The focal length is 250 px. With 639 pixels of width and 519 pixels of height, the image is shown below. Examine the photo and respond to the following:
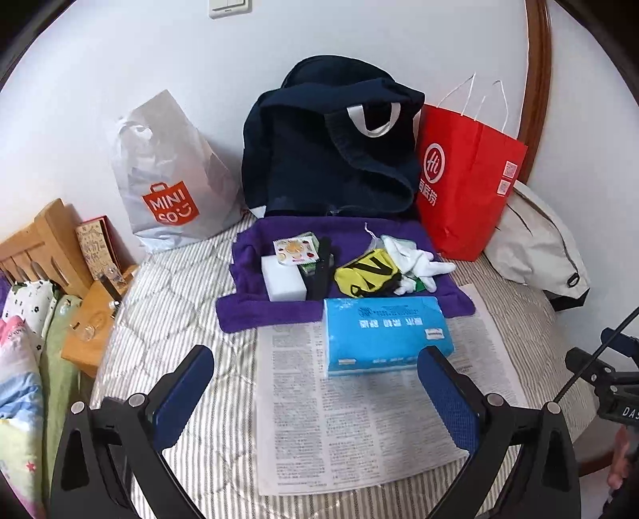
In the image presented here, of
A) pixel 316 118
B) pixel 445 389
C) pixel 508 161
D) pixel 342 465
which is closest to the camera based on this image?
pixel 445 389

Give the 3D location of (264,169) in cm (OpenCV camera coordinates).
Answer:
(-10.9, -22.8, 47.5)

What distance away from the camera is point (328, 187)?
19.63 inches

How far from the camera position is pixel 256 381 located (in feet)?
0.930

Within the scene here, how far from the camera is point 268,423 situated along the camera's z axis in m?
0.242

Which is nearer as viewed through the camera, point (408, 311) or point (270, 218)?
point (408, 311)

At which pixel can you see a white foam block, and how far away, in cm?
[282,282], 34.6 cm

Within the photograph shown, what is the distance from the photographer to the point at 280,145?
457mm

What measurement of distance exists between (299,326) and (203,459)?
8.84 inches

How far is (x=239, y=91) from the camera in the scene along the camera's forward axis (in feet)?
1.307

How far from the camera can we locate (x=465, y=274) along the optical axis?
424 mm

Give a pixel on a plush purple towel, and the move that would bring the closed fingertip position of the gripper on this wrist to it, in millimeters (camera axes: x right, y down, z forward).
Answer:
(248, 313), offset (-92, 15, 193)

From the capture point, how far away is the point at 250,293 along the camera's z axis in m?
0.345

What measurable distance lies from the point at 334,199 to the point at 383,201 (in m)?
0.101

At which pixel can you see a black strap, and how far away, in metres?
(322, 276), 0.376 metres

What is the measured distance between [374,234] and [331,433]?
36.7 centimetres

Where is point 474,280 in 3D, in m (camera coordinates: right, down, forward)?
(0.315, 0.005, 0.414)

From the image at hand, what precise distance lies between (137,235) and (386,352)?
53.2 cm

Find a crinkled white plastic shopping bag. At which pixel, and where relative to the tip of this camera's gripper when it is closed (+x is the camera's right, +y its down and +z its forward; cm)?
(172, 180), offset (-23.2, -19.3, 19.5)

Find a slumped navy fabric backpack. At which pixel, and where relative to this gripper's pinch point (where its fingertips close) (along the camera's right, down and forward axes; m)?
[332,160], offset (0.034, -0.281, 0.343)

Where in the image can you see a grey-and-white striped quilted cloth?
(172, 304)

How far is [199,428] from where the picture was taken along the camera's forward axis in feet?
0.755

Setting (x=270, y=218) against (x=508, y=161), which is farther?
(x=270, y=218)
